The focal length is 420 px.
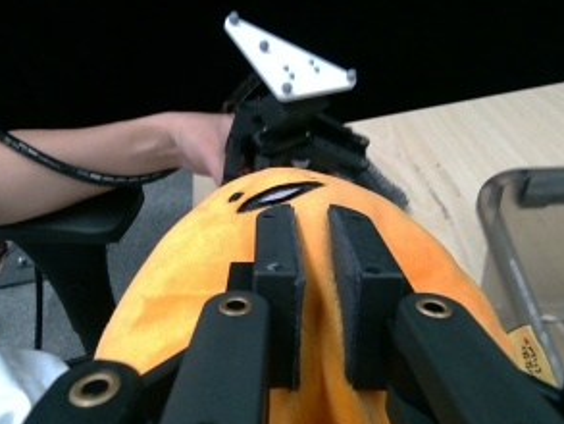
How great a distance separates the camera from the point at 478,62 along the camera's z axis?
110.9 cm

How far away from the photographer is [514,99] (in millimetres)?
564

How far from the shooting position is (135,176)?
0.405 m

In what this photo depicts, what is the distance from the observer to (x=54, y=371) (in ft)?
1.374

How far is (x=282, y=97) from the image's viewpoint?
259 millimetres

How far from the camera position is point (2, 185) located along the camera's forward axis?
1.243 ft

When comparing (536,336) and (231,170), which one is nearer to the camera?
(536,336)

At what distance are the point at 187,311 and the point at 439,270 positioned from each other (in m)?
0.058

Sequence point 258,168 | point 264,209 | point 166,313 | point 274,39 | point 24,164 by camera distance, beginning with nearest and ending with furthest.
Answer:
1. point 166,313
2. point 264,209
3. point 274,39
4. point 258,168
5. point 24,164

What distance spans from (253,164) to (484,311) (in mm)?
232

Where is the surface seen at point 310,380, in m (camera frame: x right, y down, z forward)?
(0.005, 0.033, 0.081)

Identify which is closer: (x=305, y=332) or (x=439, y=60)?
(x=305, y=332)

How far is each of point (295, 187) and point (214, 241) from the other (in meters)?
0.038

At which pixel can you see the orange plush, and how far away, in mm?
[178, 266], 100 mm

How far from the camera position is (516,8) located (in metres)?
1.032

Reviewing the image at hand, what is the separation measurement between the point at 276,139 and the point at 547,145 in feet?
1.180

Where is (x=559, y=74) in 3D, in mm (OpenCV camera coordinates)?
(760, -379, 1165)

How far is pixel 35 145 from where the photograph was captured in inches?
14.95
